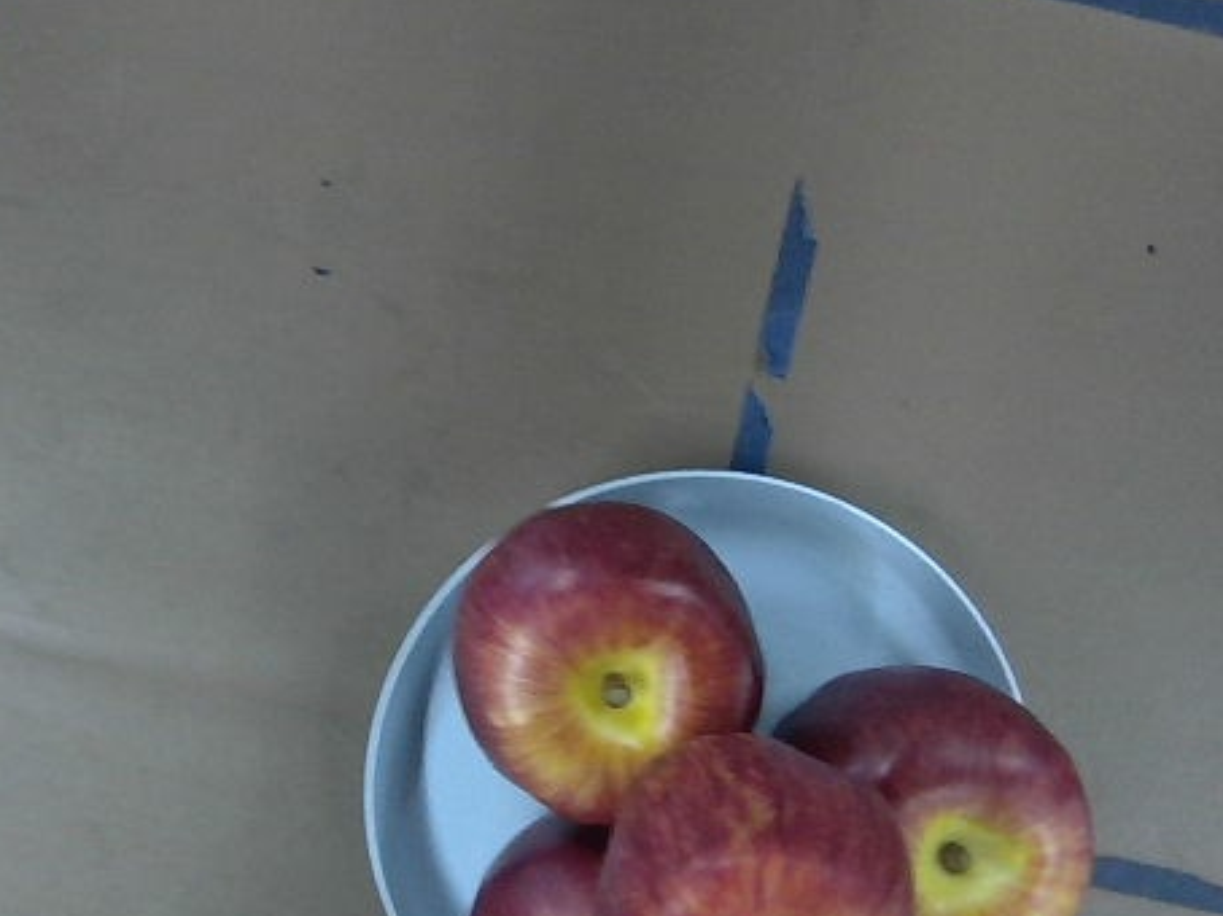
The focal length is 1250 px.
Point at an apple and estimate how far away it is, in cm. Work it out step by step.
Pixel: (604, 639)
Opposite edges: (475, 732), (723, 564)
Size in the image = √((723 - 475)² + (732 - 564)²) = 300 px
Physical size ≈ 6.9 cm
Depth = focal length × physical size / size in the image = 1250 × 6.9 / 300 = 28.8 cm
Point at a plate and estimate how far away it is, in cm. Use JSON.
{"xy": [844, 594], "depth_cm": 34.1}
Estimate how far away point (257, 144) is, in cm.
33.7
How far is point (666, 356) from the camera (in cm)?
34.1
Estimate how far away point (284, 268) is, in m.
0.341
